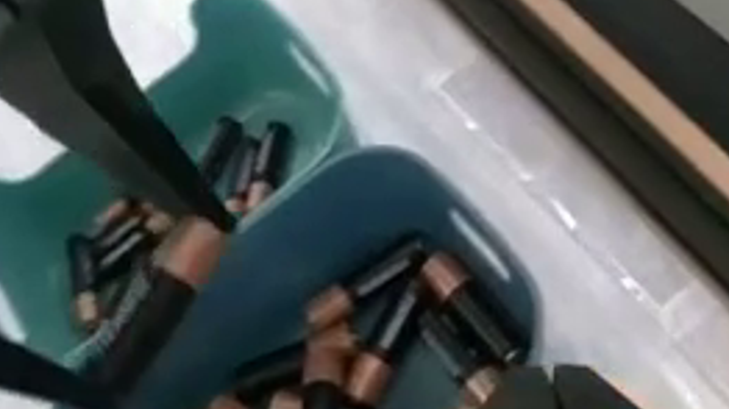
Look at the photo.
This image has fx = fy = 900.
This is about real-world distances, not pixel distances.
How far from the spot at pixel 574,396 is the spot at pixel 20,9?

15.8 centimeters.

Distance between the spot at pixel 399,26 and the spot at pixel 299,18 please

5.2 centimeters.

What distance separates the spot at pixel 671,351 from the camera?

30.1 centimeters.

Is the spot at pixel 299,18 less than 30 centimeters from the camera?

No.

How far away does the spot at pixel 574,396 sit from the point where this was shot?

9.2 centimeters.

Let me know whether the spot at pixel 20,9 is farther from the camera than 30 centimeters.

No.

